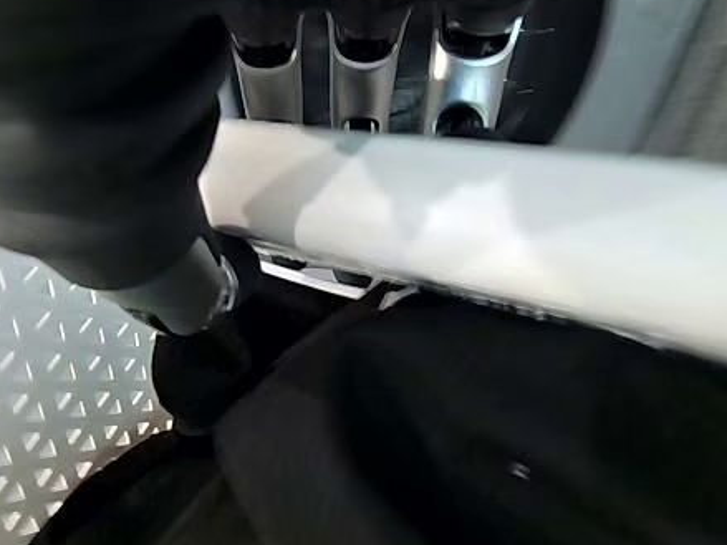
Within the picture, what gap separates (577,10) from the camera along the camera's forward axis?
1.848ft

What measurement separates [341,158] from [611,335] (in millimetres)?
59

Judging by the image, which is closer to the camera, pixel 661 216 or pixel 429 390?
pixel 661 216

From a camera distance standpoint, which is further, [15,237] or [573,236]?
[573,236]

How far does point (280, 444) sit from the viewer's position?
10.3 centimetres

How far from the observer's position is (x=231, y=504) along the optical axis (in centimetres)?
11.5

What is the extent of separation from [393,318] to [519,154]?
0.134 feet

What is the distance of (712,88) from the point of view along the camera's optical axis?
0.732 m

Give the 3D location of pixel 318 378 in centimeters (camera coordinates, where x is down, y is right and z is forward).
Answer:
(2.2, -0.9, 10.8)

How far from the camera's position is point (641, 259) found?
84 mm

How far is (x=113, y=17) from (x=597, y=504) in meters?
0.097

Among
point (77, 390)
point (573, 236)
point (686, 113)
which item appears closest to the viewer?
point (573, 236)

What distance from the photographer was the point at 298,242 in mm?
110

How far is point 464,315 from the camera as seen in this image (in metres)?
0.108

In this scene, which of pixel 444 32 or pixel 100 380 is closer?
pixel 444 32

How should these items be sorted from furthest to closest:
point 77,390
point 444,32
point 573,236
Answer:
point 77,390 → point 444,32 → point 573,236

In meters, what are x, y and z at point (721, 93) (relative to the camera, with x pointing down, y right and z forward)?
(-0.225, 0.448, 0.725)

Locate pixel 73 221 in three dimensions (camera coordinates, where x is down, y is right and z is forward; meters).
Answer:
(-0.006, -0.035, 0.061)

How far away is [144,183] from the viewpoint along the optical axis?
0.062 meters

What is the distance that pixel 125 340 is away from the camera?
0.162 meters

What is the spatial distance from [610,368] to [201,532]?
0.094 m

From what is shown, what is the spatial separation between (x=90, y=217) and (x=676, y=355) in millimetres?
94
